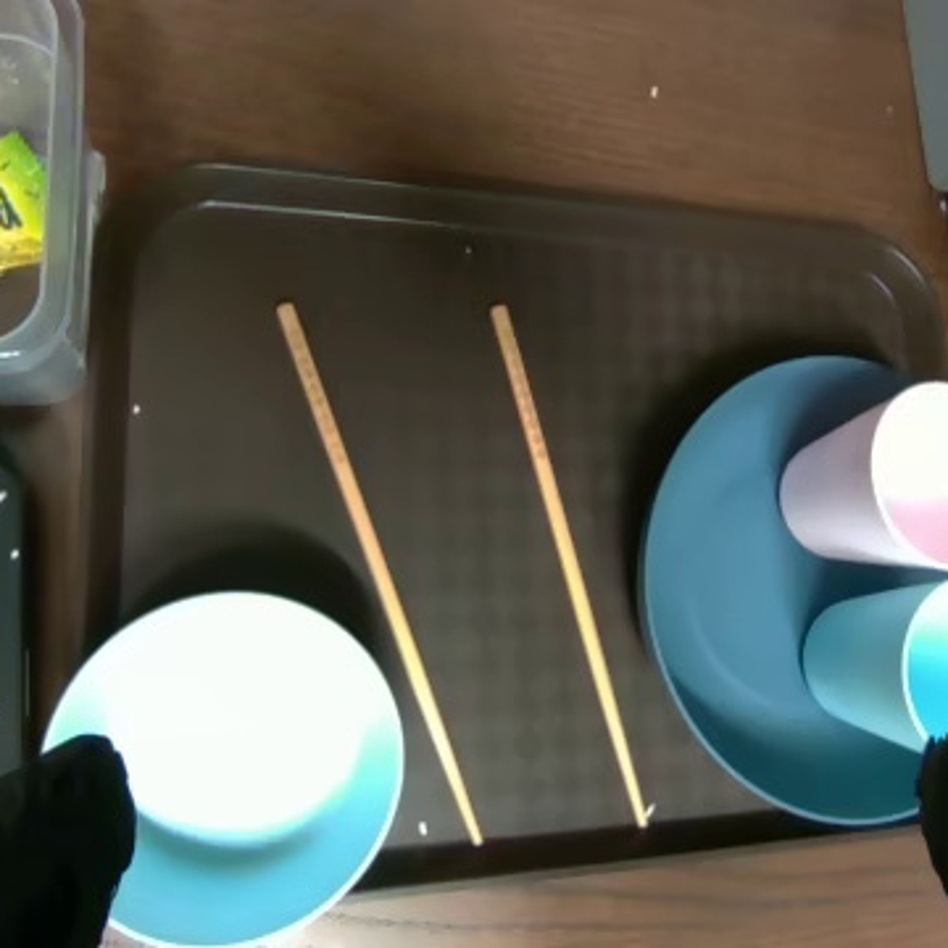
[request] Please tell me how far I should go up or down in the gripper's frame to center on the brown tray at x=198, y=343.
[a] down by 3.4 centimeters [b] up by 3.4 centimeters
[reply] a
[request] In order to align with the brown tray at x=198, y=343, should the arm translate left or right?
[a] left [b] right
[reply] a
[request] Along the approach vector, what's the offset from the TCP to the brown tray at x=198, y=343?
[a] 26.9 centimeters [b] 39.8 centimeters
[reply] a
